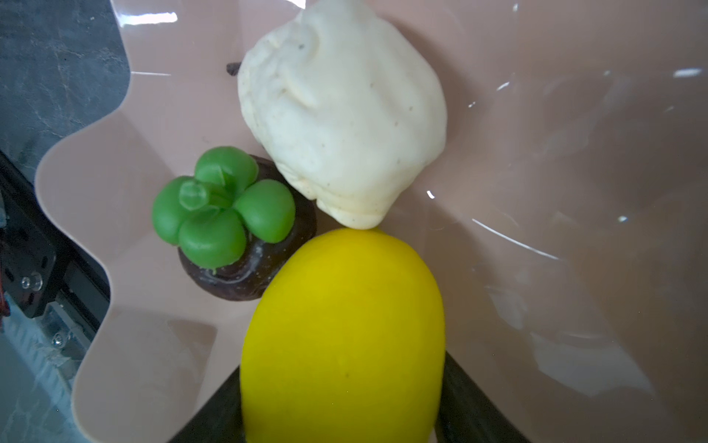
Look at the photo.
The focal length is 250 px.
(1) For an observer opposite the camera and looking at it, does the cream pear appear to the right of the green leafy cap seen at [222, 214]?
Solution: No
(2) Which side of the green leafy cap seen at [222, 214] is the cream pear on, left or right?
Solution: Right
